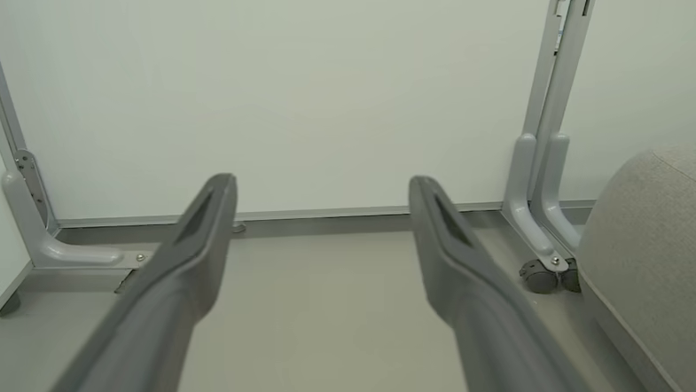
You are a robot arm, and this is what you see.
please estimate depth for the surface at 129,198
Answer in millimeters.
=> Approx. 837 mm
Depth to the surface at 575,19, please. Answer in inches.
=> Approx. 30.6 in
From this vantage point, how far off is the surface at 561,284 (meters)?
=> Approx. 0.839 m
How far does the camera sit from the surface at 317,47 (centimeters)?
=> Approx. 73.8 cm
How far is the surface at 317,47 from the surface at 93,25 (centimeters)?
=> Approx. 37.7 cm
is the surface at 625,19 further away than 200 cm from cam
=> No
